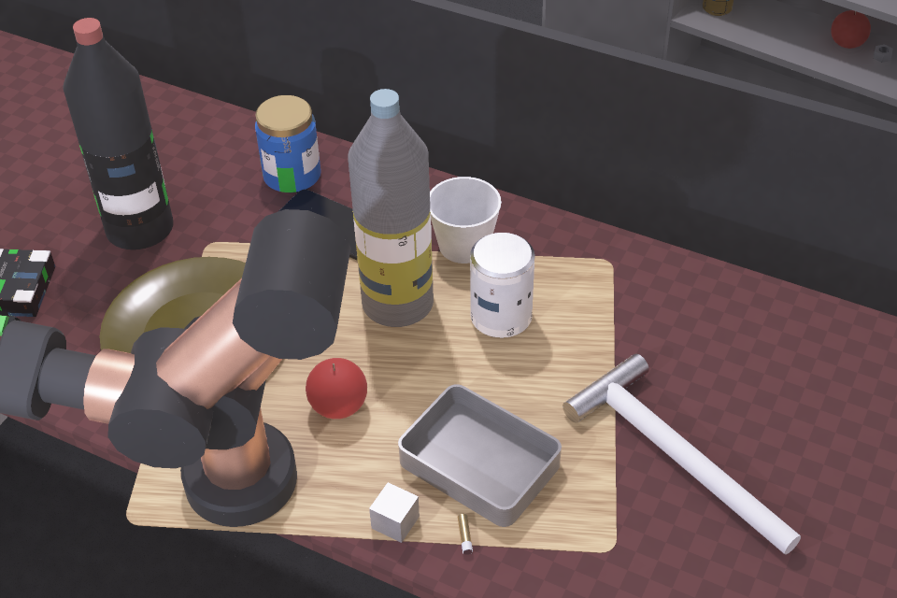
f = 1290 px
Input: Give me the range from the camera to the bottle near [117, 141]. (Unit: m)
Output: 1.52 m
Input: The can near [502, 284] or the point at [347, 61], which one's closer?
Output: The can near [502, 284]
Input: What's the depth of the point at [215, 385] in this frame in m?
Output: 1.19 m
